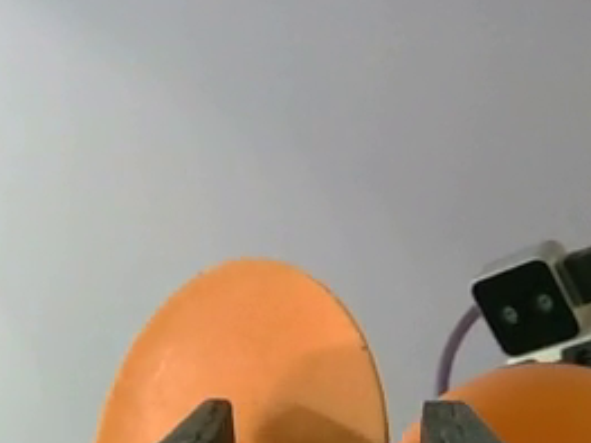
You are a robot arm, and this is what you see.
Operator: Looking at this photo, what's the depth of point x=243, y=138 (mm)? No need to be exact. Return JSON.
Robot: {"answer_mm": 829}
Operator: 1000 mm: is point x=268, y=5 farther than that from the camera? Return JSON.
Robot: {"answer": false}
Operator: Any idea how far point x=243, y=138 is from point x=297, y=52 (mm)? No need to be exact. Return JSON.
Robot: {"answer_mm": 91}
Operator: Find the depth of point x=19, y=73. Answer in mm. No need to be exact. Return JSON.
Robot: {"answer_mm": 859}
